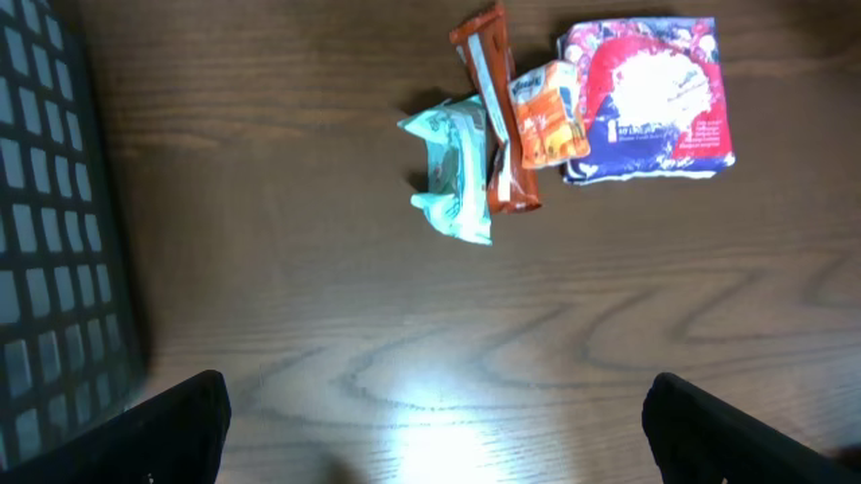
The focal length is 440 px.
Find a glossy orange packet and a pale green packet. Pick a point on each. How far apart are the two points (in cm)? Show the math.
Glossy orange packet: pixel (479, 38), depth ≈ 36.3 cm
Pale green packet: pixel (450, 125), depth ≈ 33.2 cm
Gap in the image plane ≈ 8.6 cm
Depth gap = 36.3 - 33.2 = 3.1 cm
Straight-line distance = √(gap in the image plane² + depth gap²) = √(8.6² + 3.1²) = 9.1 cm
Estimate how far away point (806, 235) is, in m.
0.415
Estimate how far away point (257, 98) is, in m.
0.365
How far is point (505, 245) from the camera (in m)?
0.387
